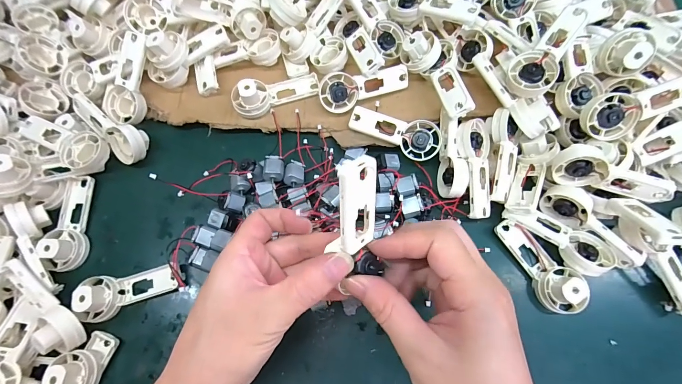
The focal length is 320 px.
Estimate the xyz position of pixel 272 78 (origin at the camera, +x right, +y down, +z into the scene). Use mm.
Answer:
(-79, -131, 373)

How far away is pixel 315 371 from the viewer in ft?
0.926

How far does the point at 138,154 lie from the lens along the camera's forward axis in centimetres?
32.7

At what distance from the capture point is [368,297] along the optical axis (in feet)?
0.620

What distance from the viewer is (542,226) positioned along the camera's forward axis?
292mm

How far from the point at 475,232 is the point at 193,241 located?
0.882ft

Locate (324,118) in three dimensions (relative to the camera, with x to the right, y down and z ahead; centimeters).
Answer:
(-1.8, -7.9, 34.6)

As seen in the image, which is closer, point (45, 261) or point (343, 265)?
point (343, 265)

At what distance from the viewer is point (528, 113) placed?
29.2cm

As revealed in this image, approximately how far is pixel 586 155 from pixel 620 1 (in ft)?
0.625

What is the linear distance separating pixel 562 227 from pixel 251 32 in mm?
363

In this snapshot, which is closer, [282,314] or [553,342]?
[282,314]

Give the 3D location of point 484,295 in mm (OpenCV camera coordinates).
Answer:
(73, 53, 165)

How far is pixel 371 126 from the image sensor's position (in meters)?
0.328

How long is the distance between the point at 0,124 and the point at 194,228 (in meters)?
0.223

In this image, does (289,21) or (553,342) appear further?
(289,21)

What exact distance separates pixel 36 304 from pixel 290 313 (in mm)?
261

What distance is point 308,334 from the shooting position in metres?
0.290

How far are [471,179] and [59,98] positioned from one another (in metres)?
0.450

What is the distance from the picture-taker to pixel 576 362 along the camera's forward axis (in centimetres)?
27.9

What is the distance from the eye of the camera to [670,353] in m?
0.273
